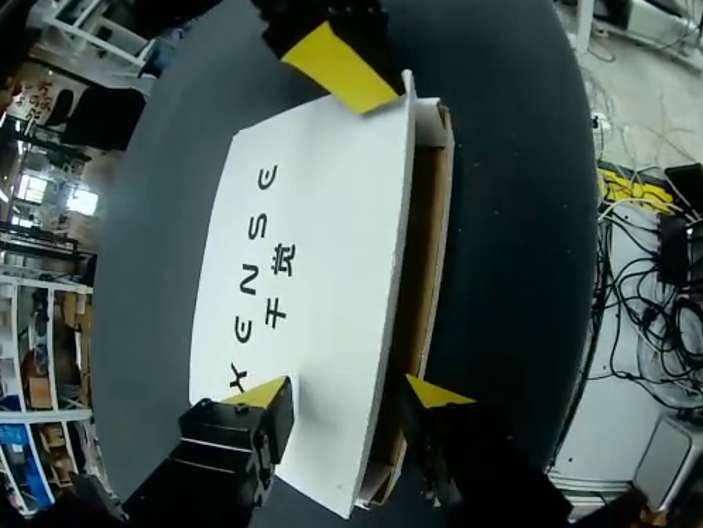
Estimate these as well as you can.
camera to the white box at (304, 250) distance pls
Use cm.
13 centimetres
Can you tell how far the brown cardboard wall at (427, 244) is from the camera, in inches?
5 inches
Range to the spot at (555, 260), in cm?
13 centimetres
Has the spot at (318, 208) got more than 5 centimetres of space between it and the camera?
yes
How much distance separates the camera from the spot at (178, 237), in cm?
28 centimetres
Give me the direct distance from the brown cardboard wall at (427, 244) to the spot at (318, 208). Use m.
0.05 metres
